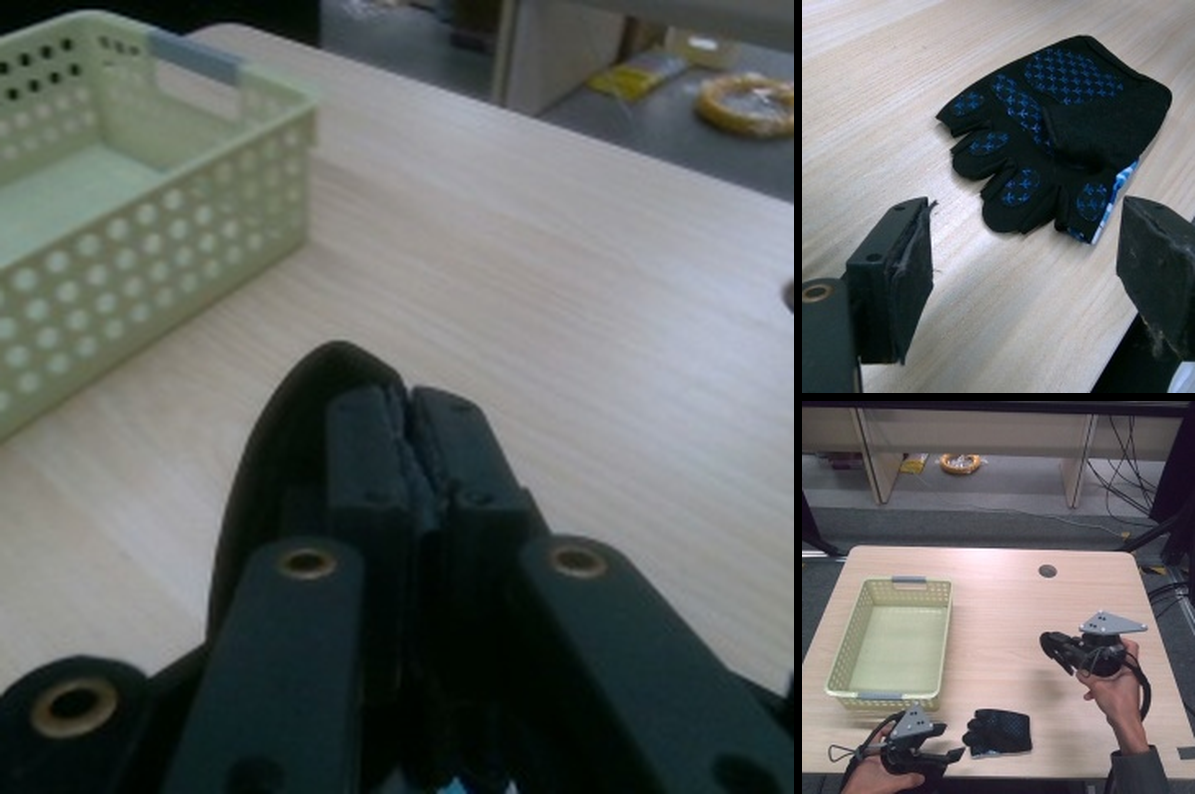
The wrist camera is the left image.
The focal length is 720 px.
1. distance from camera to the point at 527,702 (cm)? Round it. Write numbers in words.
seven centimetres
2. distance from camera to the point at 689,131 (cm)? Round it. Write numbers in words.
one hundred ninety-eight centimetres
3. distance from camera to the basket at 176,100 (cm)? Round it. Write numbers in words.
forty-two centimetres
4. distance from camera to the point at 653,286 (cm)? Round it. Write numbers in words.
thirty-nine centimetres
